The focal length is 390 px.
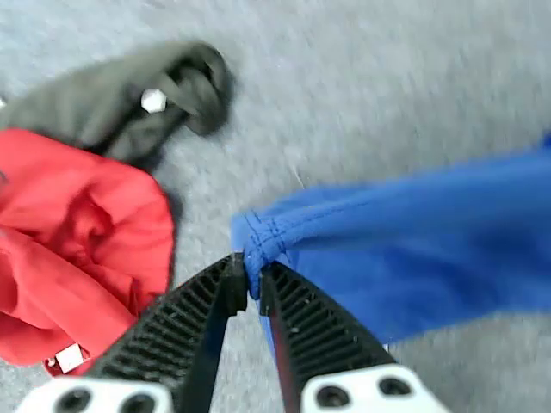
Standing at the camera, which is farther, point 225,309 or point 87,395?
point 225,309

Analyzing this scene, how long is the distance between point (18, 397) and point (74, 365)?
7.7 centimetres

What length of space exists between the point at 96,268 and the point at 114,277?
0.016 m

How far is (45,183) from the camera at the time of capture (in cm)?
30.8

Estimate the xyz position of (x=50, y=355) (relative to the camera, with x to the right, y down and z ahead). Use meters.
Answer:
(-0.160, 0.116, 0.294)

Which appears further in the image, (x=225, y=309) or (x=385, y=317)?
(x=385, y=317)

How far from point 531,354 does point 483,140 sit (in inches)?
6.22

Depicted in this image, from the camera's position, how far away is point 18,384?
0.324m

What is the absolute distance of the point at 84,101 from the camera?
1.047 ft

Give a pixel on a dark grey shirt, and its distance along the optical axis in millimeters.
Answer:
(113, 103), 313 millimeters

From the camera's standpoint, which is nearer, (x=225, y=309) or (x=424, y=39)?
(x=225, y=309)

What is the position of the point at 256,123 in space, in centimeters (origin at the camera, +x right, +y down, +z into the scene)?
(-0.7, -6.2, 31.2)

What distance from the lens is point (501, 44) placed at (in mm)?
286

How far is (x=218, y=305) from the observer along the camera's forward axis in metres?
0.109

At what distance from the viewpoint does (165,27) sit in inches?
12.87

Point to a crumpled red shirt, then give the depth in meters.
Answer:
(78,242), 0.310 meters

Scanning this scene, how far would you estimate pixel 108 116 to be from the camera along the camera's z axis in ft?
1.033

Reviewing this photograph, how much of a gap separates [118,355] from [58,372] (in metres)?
0.276

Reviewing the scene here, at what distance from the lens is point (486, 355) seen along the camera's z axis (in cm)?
28.5
